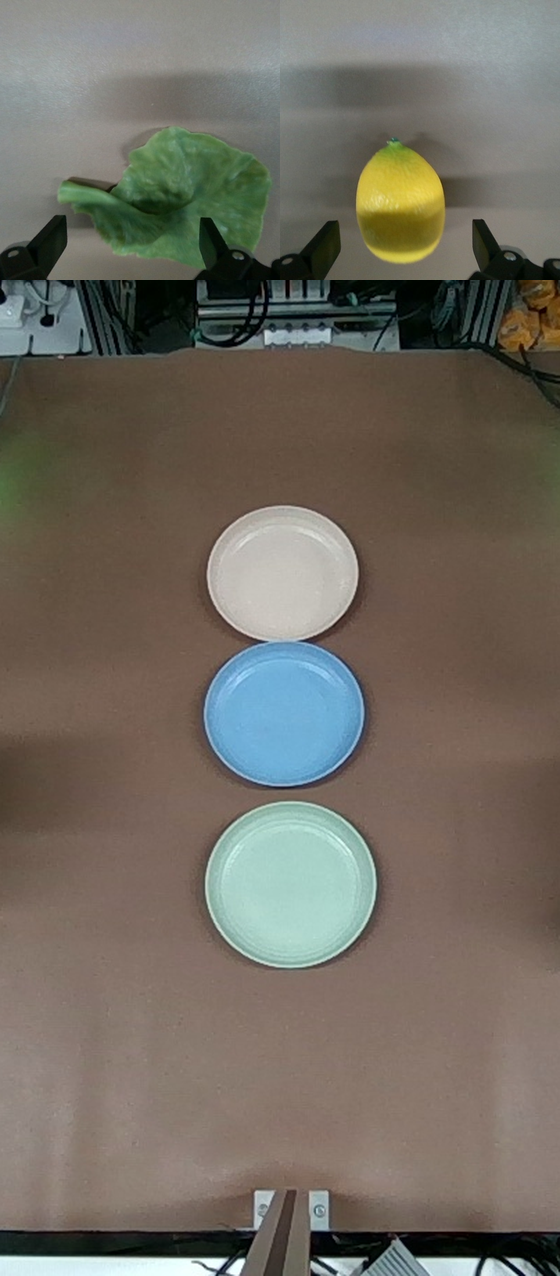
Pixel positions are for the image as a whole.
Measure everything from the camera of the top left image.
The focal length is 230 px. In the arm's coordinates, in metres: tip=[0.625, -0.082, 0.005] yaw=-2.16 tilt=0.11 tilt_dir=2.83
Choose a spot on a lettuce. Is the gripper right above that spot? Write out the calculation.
Lettuce: pixel (192, 201)
Spot straight below the gripper: (133, 227)
Offset right in the image ~ 0.044 m
Offset up in the image ~ 0.017 m
Image right, in the arm's axes = (cos(yaw), sin(yaw)) = (cos(-2.16), sin(-2.16)) = (-0.556, -0.831)
Image up, in the arm's axes = (-sin(yaw), cos(yaw)) = (0.831, -0.556)
Move = offset right * image right + offset up * image up = 0.044 * (-0.556, -0.831) + 0.017 * (0.831, -0.556) = (-0.010, -0.046) m
Target = tip + move = (0.625, -0.082) + (-0.010, -0.046) = (0.615, -0.128) m
Distance to move = sqrt((-0.010)**2 + (-0.046)**2) = 0.047 m
Lined up (within 0.02 m)? 0.047 >= 0.02, so no
